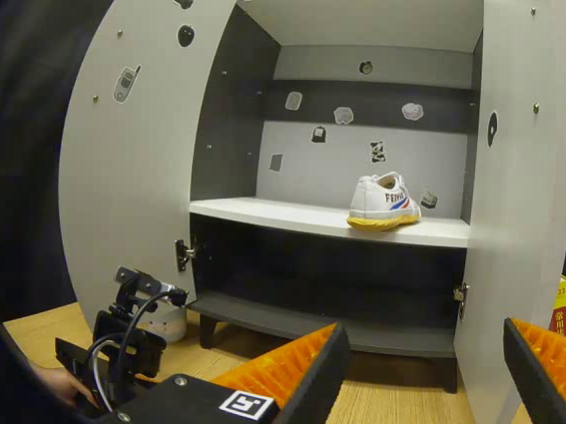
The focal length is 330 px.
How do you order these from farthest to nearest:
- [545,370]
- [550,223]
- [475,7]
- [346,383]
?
[346,383] > [475,7] > [550,223] > [545,370]

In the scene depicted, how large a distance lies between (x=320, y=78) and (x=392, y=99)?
0.19 m

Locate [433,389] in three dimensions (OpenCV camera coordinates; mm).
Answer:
(219, 373, 446)

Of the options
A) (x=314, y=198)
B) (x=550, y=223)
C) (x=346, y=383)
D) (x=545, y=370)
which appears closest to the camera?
(x=545, y=370)

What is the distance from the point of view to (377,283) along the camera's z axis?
2.252 feet

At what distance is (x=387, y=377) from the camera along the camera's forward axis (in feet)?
1.65

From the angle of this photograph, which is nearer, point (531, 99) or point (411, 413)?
point (531, 99)

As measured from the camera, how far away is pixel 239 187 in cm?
73.4

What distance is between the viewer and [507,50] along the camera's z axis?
0.22m

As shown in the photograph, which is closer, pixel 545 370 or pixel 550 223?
pixel 545 370

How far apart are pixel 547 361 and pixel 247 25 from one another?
0.74 meters

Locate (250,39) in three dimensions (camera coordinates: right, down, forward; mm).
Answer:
(-110, -408, 610)

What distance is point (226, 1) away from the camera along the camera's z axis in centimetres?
47.4

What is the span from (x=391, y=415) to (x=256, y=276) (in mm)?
433

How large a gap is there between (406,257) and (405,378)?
303mm

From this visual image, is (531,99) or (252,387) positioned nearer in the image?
(252,387)

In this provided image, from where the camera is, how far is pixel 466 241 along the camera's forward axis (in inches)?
14.75

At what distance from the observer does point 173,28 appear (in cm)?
39.9

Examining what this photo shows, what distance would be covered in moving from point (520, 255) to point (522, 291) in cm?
3.2

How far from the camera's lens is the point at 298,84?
0.73m

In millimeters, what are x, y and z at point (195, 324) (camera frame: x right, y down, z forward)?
(-232, 292, 693)

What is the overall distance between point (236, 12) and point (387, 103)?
0.41 meters

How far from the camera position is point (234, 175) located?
27.69 inches
